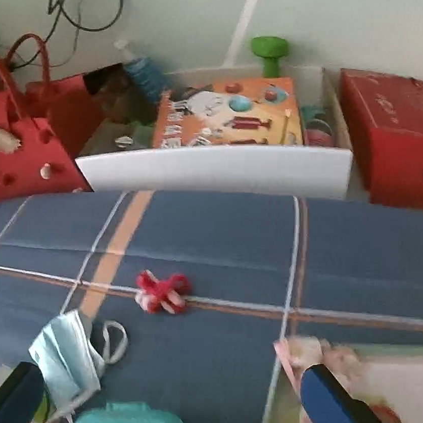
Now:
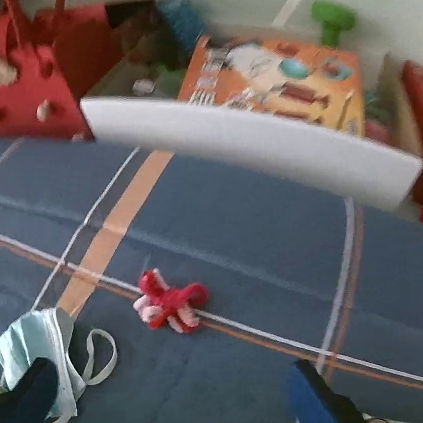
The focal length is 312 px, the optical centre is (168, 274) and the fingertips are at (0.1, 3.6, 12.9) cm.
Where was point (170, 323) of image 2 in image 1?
[164, 306]
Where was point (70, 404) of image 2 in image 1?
[93, 380]
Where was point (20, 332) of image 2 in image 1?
[51, 333]
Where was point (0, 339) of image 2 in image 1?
[35, 342]
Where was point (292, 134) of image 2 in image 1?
[243, 156]
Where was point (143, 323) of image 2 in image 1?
[144, 311]
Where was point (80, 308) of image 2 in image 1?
[96, 311]
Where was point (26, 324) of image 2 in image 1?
[55, 327]
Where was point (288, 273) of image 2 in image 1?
[252, 258]
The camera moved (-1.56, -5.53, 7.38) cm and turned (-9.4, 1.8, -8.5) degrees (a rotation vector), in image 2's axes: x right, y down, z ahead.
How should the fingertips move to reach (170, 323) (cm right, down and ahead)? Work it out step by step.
In image 1: (164, 306)
Lens distortion: small
Corrected for the turn = (164, 306) rotated by (9.4, -1.8, 8.5) degrees = (153, 253)
Shift in y = 253 - 323 = -70 px
Pixels from centre = 253 - 274 = -21 px
Depth = (focal length * move down - pixels from centre * move ahead) / shift = (312 * (-5.53) - (-21) * 7.38) / (-70) = (-1725.36 - (-154.98)) / (-70) = -1570.38 / (-70) = 22.4 cm
Right of the camera = (x - centre x) * depth / focal length = (170 - 168) * 22.4 / 312 = 0.1 cm
Down from the camera = (y - centre y) * depth / focal length = (323 - 274) * 22.4 / 312 = 3.5 cm
Offset = (right, down, depth) - fingertips = (0.1, 3.5, 22.4) - (0.1, 3.6, 12.9) = (0.0, -0.1, 9.5) cm
If I closed now, would that point be between the fingertips? no
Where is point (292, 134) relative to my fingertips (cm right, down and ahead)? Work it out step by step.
In image 1: (243, 156)
Lens distortion: too large to triangulate
Estimated depth ≈ 27.0 cm
Right of the camera ≈ 12.3 cm
Down from the camera ≈ -14.0 cm
Offset = (right, down, depth) - fingertips = (12.3, -14.0, 27.0) - (0.1, 3.6, 12.9) = (12.2, -17.6, 14.1) cm
If I closed now, would that point be between the fingertips? no
